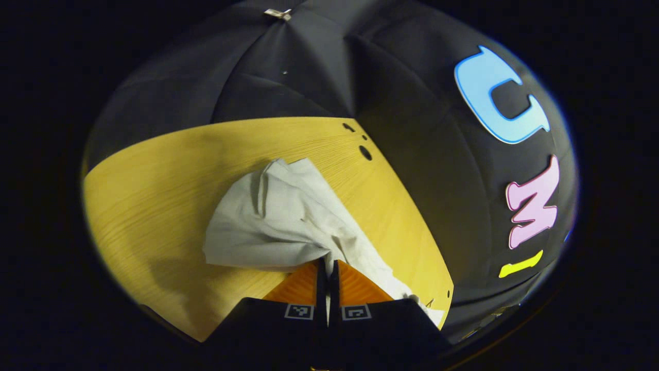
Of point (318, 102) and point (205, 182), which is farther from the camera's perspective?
point (318, 102)

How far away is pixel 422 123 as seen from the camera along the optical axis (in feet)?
1.24

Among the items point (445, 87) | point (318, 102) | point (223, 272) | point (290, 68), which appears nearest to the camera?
point (223, 272)

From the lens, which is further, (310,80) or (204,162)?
(310,80)

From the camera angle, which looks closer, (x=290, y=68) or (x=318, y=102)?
(x=290, y=68)

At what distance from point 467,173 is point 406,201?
22.5 centimetres

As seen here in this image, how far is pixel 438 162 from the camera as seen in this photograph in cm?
40.3

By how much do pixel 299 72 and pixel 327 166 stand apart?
0.42 meters

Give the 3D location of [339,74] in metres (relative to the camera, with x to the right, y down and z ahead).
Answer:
(0.032, -0.419, 0.417)

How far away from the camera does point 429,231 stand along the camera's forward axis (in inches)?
21.10

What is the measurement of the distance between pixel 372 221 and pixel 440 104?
1.253 ft

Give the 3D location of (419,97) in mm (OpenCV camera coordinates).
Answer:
(246, -279, 332)

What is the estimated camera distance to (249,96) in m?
0.43

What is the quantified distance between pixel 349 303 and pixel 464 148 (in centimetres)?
47.5

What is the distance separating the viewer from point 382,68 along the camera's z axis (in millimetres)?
339

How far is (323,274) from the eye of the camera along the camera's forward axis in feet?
0.34

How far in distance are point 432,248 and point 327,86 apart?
74.9 centimetres

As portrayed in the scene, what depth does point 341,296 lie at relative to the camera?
77mm

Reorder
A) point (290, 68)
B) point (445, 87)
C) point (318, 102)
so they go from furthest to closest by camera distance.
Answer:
1. point (318, 102)
2. point (290, 68)
3. point (445, 87)

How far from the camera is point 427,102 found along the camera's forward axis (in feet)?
1.07

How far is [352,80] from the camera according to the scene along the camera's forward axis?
0.43 meters

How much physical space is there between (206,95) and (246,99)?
6.05 inches

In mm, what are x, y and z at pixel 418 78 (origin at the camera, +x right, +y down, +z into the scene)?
(239, -332, 295)
